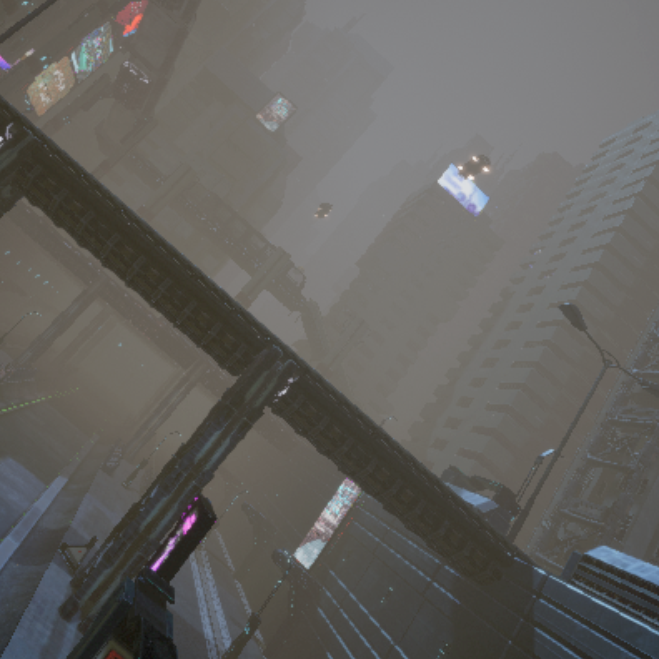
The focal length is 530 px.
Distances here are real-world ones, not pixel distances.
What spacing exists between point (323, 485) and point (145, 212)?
39.7 m

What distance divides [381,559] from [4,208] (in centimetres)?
2675

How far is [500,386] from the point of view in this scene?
64018 mm

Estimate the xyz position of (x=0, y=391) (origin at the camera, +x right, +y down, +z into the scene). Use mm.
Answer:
(-25828, 4673, 40810)

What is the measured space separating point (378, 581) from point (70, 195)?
83.7 feet

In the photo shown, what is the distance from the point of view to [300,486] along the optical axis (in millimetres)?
49287

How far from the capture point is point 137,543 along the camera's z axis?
2266 cm

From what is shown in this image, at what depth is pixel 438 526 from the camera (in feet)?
78.0

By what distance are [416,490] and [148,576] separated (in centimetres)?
1161

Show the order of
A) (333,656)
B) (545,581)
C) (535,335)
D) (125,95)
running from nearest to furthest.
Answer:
(545,581) < (333,656) < (125,95) < (535,335)

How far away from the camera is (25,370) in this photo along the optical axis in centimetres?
4564

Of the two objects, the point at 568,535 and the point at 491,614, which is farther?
the point at 568,535

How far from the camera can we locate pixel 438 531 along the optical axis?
77.7ft

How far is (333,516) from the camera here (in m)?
40.4

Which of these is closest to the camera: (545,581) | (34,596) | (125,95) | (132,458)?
(34,596)

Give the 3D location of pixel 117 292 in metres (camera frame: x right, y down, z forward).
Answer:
(-21.72, -4.03, 52.55)

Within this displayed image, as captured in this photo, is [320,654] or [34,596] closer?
[34,596]

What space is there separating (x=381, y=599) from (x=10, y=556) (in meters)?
18.3

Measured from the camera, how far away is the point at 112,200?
66.9 feet

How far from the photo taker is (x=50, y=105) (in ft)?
208

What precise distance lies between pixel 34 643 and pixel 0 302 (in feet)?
231

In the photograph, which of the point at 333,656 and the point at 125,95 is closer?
the point at 333,656

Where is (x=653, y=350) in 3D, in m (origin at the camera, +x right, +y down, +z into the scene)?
(25.68, 1.20, 45.52)
